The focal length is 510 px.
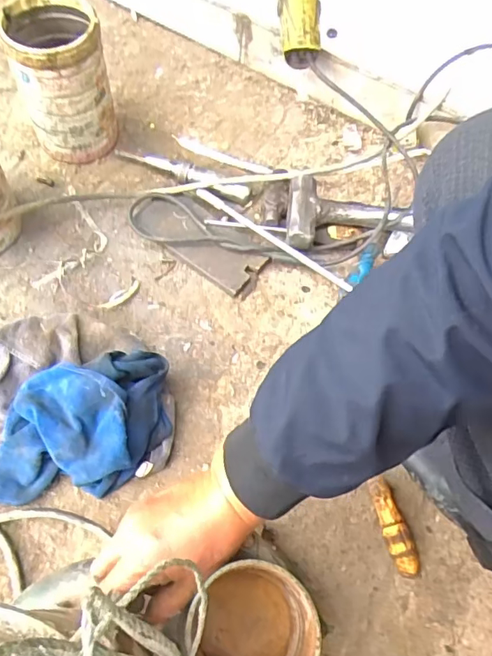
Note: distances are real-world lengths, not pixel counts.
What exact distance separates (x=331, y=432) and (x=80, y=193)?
60.8 cm

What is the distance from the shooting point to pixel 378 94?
815 mm

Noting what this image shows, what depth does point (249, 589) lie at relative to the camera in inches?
19.29

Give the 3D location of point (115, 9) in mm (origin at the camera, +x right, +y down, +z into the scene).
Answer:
(-256, -626, 1018)

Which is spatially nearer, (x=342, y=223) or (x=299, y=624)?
(x=299, y=624)

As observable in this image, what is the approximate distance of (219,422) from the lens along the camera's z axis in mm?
637

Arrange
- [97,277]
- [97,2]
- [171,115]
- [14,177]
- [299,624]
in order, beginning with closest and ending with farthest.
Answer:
[299,624]
[97,277]
[14,177]
[171,115]
[97,2]

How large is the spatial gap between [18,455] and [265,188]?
518 mm

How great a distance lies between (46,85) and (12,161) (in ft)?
0.575

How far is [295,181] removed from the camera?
0.745 meters

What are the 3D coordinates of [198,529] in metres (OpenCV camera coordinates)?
(-0.036, 0.151, 0.375)

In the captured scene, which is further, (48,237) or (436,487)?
(48,237)

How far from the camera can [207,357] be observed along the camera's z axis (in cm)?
67.9

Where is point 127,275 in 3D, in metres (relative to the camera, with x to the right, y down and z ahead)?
(-0.172, -0.075, 0.736)

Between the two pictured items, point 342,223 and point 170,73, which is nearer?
point 342,223

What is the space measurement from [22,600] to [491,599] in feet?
1.610

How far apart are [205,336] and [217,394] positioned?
3.32 inches

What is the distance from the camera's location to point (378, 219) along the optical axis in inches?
28.60

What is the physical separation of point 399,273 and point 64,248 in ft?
1.916

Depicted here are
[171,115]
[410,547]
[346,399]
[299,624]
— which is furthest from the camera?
[171,115]

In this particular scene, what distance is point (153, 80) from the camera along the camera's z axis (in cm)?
91.7

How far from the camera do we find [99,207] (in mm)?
778

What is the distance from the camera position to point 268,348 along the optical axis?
685mm
